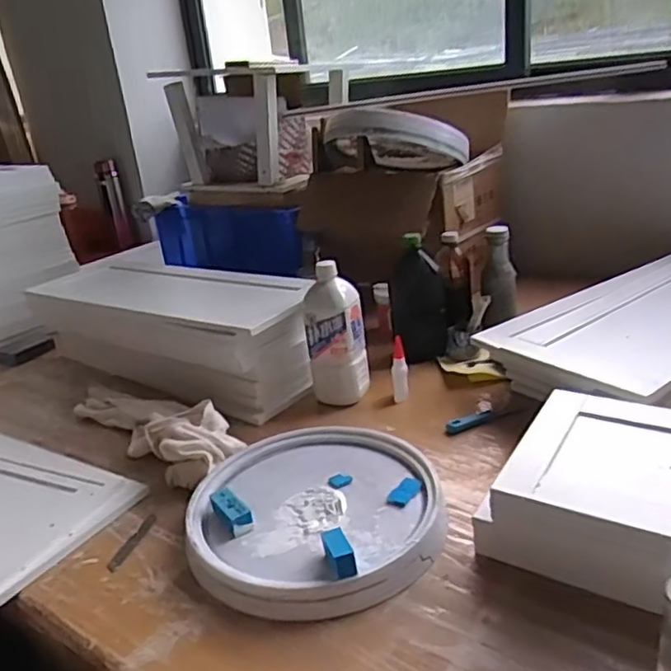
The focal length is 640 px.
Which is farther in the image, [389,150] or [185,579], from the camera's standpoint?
[389,150]

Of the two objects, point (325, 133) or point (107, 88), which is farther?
point (107, 88)

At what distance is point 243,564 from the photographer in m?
0.675

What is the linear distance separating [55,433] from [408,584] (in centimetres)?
70.1

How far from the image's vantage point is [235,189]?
1.678 metres

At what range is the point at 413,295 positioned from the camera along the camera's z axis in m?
1.172

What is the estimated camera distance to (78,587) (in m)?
0.712

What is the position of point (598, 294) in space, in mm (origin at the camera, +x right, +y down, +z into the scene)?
(532, -83, 1296)

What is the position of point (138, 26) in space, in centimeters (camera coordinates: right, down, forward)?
(-64.0, -100.5, 208.2)

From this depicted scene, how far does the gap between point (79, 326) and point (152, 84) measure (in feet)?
3.459

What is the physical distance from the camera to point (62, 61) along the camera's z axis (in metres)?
2.242

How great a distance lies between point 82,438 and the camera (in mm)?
1047

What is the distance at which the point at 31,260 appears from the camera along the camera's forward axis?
147.0 centimetres

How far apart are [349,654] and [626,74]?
1.447 m

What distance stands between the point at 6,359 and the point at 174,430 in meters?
0.708

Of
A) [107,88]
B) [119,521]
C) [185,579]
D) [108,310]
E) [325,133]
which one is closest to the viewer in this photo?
[185,579]

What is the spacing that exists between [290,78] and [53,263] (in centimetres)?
76.9

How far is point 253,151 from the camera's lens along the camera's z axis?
1.579m

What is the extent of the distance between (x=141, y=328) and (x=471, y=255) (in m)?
0.800

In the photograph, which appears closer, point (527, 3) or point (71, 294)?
point (71, 294)

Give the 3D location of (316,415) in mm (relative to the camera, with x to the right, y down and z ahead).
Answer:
(-32, 140, 1113)

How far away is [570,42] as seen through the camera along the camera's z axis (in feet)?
5.095

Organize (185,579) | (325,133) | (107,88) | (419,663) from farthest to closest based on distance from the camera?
1. (107,88)
2. (325,133)
3. (185,579)
4. (419,663)
